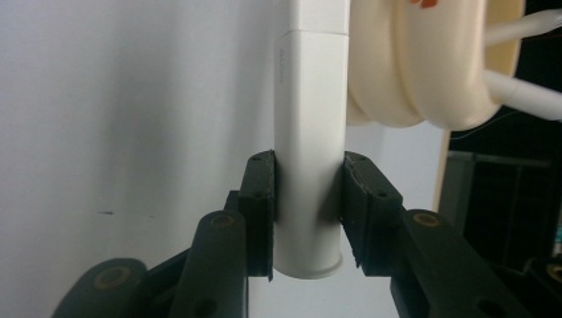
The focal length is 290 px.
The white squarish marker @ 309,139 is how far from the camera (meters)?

Depth: 0.078 meters.

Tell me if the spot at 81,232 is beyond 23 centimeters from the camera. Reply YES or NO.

NO

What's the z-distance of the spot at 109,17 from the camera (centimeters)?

Roughly 11.2 centimeters from the viewpoint.

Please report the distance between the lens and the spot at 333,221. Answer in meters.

Its depth is about 0.086 meters.

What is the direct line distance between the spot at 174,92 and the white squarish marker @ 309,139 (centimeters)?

About 8.2 centimeters.

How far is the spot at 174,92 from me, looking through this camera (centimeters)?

Estimated at 13.2 centimeters.

